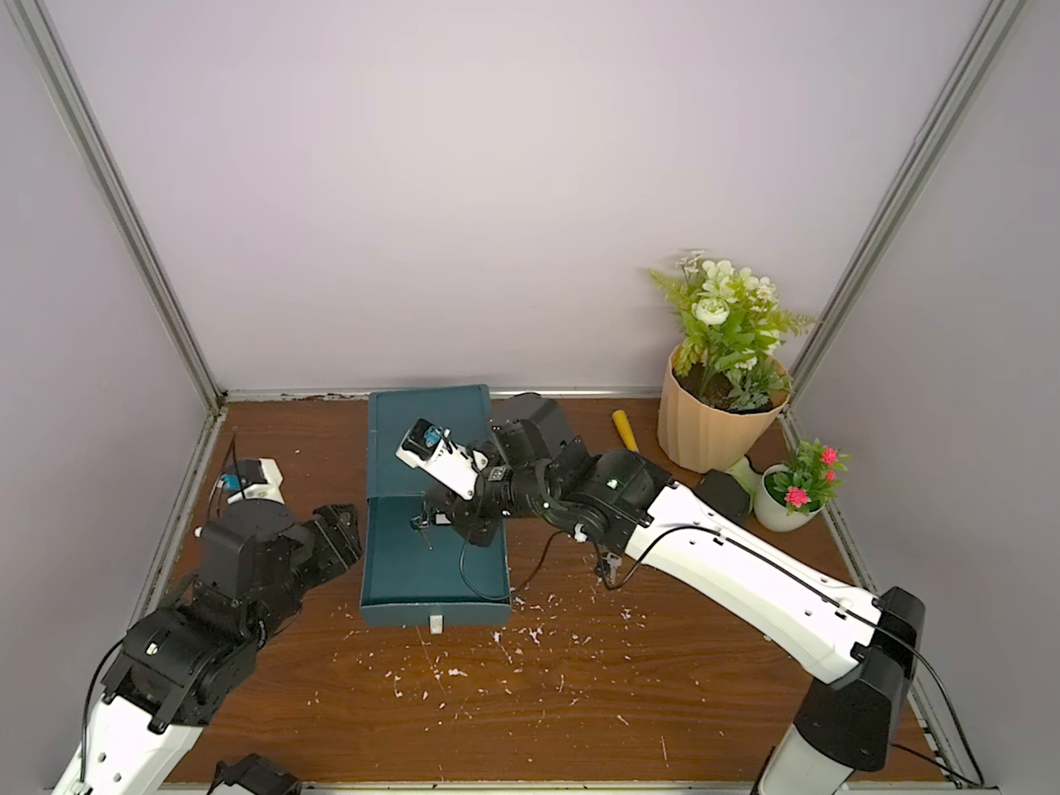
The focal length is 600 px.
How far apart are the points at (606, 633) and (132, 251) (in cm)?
96.6
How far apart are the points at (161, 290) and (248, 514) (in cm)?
73.1
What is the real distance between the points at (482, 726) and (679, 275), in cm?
74.6
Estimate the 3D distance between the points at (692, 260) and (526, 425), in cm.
58.9
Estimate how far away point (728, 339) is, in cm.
93.1
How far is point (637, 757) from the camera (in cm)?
80.6
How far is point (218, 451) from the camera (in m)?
1.176
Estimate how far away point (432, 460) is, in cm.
60.8
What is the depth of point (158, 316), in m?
1.082
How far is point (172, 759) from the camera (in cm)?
44.3
